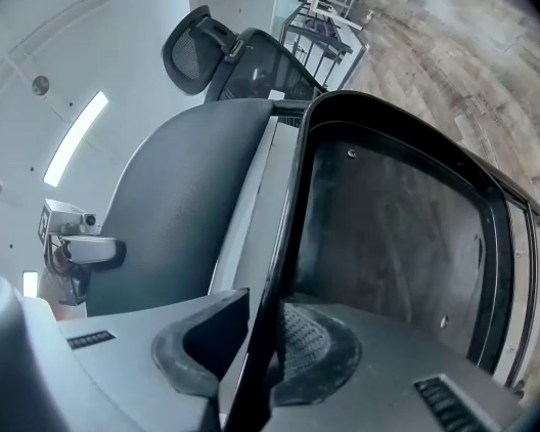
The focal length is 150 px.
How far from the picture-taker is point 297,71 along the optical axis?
0.48 metres

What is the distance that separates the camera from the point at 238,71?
351 mm

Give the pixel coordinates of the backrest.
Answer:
(192, 208)

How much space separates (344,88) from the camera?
170.5 centimetres

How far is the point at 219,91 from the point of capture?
35.3 centimetres

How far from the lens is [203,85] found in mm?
337

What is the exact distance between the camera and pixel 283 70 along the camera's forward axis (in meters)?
0.45

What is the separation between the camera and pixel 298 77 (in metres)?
0.50

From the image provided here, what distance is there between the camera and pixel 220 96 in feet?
1.18
